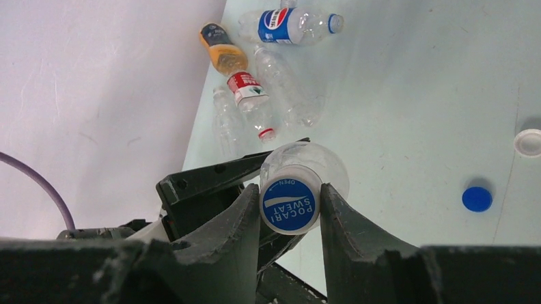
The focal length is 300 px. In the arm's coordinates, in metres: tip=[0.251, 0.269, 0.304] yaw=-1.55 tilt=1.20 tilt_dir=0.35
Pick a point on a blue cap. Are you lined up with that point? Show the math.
Blue cap: at (477, 198)
Spot straight below the gripper: (443, 202)
Offset right in the picture ≈ 0.039 m
Offset up in the picture ≈ 0.004 m
Picture right, in the arm's axes = (cos(yaw), sin(yaw)) = (cos(-1.55), sin(-1.55)) = (0.021, -1.000)
Picture up, in the arm's axes = (-sin(yaw), cos(yaw)) = (1.000, 0.021)
Move = offset right × picture right + offset up × picture up = 0.039 × (0.021, -1.000) + 0.004 × (1.000, 0.021) = (0.005, -0.039) m
Goal = tip + move = (0.251, 0.269) + (0.005, -0.039) = (0.256, 0.230) m
Length of the move = √(0.005² + (-0.039)²) = 0.039 m
Lined up (within 0.02 m)? 0.039 ≥ 0.02, so no
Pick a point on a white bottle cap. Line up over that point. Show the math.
White bottle cap: at (290, 191)
Spot straight below the gripper: (443, 202)
Offset right in the picture ≈ 0.013 m (as if seen from straight overhead; perspective puts the point's pixel left of the landing spot)
Offset up in the picture ≈ -0.001 m
Picture right, in the arm's axes = (cos(yaw), sin(yaw)) = (cos(-1.55), sin(-1.55)) = (0.021, -1.000)
Picture up, in the arm's axes = (-sin(yaw), cos(yaw)) = (1.000, 0.021)
Move = offset right × picture right + offset up × picture up = 0.013 × (0.021, -1.000) + (-0.001) × (1.000, 0.021) = (-0.001, -0.013) m
Goal = tip + move = (0.251, 0.269) + (-0.001, -0.013) = (0.250, 0.256) m
Length of the move = √((-0.001)² + (-0.013)²) = 0.013 m
Lined up before the move (within 0.02 m)? 0.013 < 0.02, so yes
